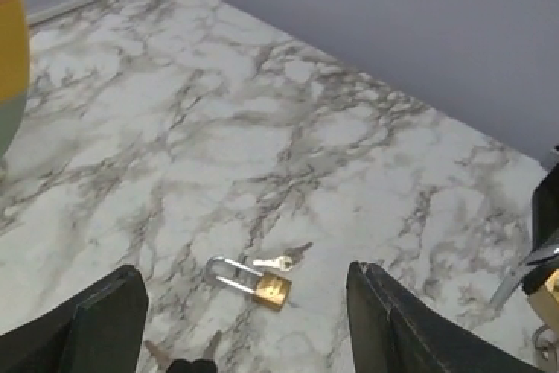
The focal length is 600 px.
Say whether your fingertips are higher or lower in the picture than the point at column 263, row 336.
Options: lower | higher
higher
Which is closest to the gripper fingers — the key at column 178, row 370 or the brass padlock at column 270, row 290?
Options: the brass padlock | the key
the key
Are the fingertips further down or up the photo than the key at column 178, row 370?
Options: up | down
up
